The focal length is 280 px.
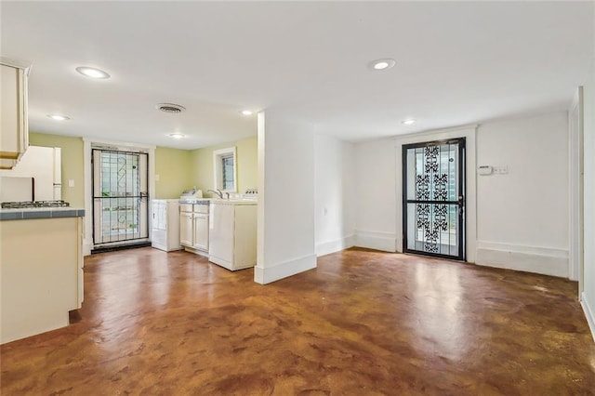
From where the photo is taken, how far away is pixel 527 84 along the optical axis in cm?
262

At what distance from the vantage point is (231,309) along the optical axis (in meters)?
2.67

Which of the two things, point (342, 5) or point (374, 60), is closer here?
point (342, 5)

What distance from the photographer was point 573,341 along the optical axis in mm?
2070

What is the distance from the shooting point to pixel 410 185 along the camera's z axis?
4.99 m

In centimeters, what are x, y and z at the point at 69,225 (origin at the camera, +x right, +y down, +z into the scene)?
(-190, 23, 233)

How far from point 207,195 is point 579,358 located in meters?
5.90

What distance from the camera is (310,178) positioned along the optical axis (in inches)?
160

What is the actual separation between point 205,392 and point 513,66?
3.15 m

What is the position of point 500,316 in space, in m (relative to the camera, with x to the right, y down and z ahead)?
(1.81, 1.05, 2.49)

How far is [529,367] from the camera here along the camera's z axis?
1.77 meters

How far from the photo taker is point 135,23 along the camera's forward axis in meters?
1.65

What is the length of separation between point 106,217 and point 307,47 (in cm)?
536

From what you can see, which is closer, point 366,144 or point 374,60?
point 374,60

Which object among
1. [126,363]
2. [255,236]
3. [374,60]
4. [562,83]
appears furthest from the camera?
[255,236]

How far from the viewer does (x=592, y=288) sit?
220 cm

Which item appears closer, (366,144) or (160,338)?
(160,338)

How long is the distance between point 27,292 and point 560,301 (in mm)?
4749

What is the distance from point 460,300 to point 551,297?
99 cm

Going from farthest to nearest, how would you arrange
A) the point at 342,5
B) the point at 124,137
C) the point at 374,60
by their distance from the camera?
1. the point at 124,137
2. the point at 374,60
3. the point at 342,5

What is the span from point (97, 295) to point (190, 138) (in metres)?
3.08

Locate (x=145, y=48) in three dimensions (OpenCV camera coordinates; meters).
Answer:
(-1.06, -1.04, 1.94)

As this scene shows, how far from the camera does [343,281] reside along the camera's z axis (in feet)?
11.5
